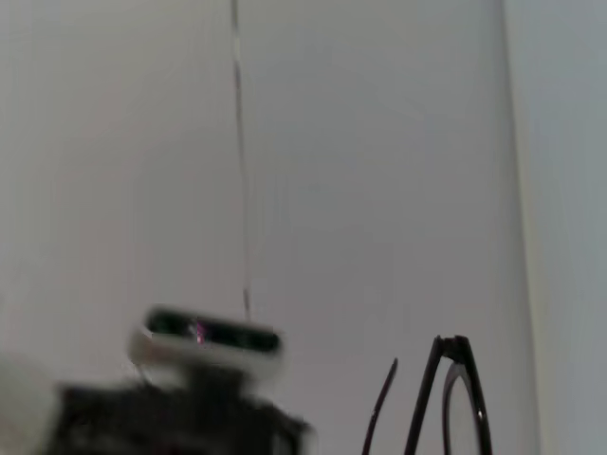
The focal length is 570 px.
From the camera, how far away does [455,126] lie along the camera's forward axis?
2.073 ft

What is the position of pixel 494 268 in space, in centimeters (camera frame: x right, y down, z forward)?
(20.5, 4.4, 64.0)

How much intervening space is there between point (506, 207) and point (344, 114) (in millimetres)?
208

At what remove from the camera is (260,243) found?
58.4 centimetres

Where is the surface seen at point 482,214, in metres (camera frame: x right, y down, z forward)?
(0.191, -0.016, 0.638)

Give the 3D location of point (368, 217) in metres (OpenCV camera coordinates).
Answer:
(0.062, -0.012, 0.612)

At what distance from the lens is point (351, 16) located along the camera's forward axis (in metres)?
0.60

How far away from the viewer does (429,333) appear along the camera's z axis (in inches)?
24.52

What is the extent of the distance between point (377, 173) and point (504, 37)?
0.667ft

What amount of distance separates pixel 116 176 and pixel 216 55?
6.19 inches

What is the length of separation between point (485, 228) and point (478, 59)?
7.37 inches

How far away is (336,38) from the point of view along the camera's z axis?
23.79 inches

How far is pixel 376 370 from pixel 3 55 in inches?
18.83

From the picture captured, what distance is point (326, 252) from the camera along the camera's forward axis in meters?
0.60

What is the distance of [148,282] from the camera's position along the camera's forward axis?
0.56 m

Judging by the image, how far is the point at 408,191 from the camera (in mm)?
622

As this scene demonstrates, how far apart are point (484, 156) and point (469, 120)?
0.04 meters

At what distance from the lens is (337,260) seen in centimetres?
60.3
